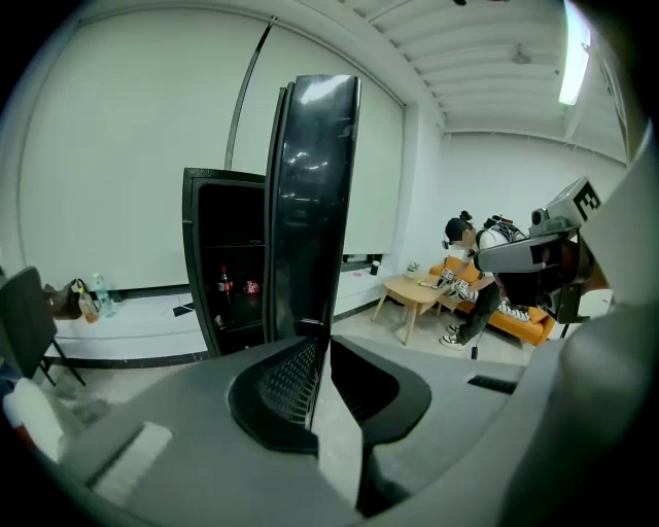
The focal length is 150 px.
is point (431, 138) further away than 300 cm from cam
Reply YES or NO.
NO
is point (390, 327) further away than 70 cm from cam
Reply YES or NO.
YES
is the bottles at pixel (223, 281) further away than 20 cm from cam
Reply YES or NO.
YES
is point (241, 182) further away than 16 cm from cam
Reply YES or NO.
YES
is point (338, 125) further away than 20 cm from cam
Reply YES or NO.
NO
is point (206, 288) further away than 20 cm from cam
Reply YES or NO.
YES
